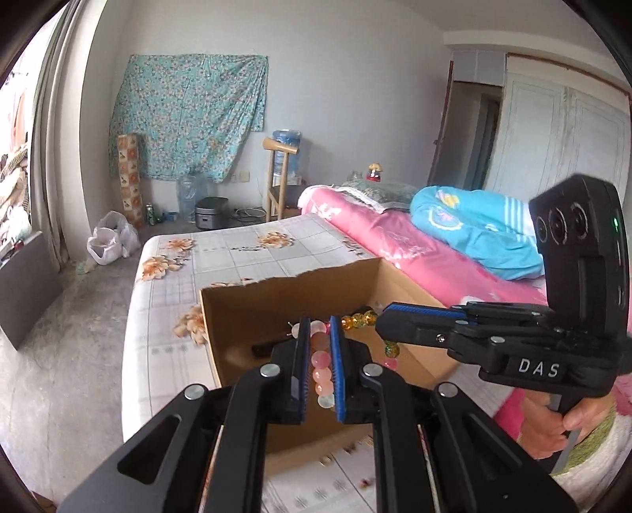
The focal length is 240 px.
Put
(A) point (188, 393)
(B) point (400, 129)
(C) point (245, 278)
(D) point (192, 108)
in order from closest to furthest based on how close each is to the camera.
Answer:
(A) point (188, 393) < (C) point (245, 278) < (D) point (192, 108) < (B) point (400, 129)

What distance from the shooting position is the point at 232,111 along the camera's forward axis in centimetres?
161.8

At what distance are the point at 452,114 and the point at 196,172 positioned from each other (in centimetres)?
291.9

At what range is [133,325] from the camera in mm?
336

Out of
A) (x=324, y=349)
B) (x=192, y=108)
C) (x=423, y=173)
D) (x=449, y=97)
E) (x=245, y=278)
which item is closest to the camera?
(x=324, y=349)

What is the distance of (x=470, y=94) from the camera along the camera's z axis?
2142mm

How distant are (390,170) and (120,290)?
104.98 inches

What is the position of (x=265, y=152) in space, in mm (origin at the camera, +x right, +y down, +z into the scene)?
(-445, -994, 1936)

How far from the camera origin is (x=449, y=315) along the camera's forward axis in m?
0.142

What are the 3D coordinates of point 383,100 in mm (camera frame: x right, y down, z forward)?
(685, -1692, 1999)

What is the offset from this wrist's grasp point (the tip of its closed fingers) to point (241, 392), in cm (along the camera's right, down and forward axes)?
(-2.5, 0.8, -5.8)

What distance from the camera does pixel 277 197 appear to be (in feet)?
4.273

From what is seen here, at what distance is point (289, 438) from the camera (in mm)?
237

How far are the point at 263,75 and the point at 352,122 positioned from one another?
37.42 inches

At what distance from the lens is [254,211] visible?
2.122 meters

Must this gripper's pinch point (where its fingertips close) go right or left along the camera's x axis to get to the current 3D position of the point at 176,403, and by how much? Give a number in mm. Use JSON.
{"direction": "left", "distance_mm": 47}

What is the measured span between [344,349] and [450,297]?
19.06 inches

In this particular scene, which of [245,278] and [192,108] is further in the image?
[192,108]

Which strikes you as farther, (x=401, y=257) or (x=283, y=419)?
(x=401, y=257)

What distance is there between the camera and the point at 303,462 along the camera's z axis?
0.681ft

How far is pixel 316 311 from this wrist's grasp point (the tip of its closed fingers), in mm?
295

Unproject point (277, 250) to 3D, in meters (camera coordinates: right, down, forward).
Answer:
(-0.102, -0.041, 0.637)

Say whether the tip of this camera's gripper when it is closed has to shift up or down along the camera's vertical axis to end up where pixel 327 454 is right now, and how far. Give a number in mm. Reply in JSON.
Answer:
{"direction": "down", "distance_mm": 184}

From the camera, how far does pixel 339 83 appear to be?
1.767m

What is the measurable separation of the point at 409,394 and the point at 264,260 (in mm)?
541

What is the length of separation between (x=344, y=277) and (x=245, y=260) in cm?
27.2

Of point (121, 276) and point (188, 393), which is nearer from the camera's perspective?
point (188, 393)
